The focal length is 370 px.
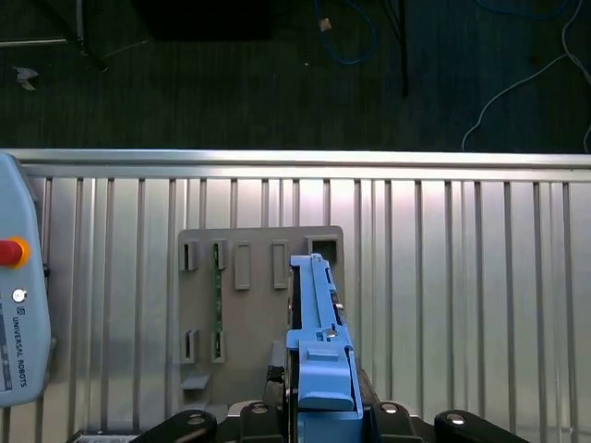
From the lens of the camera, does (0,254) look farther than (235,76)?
No

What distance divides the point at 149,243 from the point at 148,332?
11.3 cm

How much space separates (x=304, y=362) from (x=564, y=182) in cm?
51.9

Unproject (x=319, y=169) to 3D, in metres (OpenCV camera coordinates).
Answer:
(0.030, -0.073, 0.473)

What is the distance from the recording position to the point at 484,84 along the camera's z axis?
1322mm

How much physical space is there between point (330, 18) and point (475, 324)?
1227 mm

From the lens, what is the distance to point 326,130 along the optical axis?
129.7cm

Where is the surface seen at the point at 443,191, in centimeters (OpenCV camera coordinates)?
(19.4, -4.5, 47.7)

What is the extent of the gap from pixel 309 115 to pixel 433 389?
3.401 ft

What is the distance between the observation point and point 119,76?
1296 mm

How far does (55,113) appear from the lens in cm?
129.0

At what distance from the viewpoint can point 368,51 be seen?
51.78 inches

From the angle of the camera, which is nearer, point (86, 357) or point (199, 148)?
point (86, 357)

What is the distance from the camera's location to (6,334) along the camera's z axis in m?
0.414

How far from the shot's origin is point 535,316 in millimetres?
471

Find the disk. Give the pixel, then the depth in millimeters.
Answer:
[333,332], 142 millimeters

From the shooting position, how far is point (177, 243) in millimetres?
463

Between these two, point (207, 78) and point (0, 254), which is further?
point (207, 78)
